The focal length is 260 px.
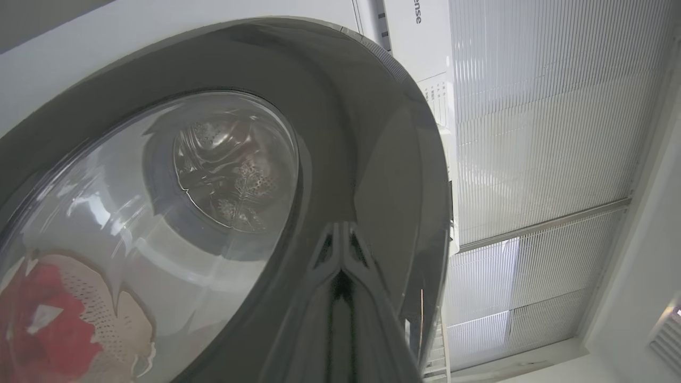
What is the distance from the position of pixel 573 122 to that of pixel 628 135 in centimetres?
37.3

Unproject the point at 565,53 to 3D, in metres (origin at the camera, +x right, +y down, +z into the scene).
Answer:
(0.977, -0.572, 1.086)

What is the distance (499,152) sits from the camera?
1303 mm

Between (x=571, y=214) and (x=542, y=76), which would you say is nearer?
(x=542, y=76)

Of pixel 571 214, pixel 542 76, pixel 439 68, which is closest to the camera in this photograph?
pixel 439 68

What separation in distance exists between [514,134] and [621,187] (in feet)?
2.843

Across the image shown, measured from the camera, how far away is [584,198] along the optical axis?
4.871 ft

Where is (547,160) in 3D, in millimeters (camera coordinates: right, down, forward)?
(1092, -133, 1346)

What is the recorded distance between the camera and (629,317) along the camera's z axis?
1.597 metres

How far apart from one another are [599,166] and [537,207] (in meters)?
0.383

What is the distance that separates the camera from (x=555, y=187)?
1434 millimetres

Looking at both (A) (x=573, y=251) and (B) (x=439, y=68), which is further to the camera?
(A) (x=573, y=251)

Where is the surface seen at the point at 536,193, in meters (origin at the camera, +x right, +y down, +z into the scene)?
(1.104, 0.047, 1.447)

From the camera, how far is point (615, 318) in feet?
5.538

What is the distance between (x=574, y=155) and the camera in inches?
52.79

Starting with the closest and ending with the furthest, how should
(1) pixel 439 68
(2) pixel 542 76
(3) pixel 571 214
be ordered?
(1) pixel 439 68
(2) pixel 542 76
(3) pixel 571 214

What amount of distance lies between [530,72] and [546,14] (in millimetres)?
222

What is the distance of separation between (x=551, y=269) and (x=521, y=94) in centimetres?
127.2

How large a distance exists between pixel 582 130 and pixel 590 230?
2.394 ft

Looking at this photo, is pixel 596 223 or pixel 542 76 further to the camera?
pixel 596 223

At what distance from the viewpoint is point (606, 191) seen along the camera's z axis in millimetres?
1473

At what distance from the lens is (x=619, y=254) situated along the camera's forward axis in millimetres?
1609

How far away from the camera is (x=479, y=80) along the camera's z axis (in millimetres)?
1119
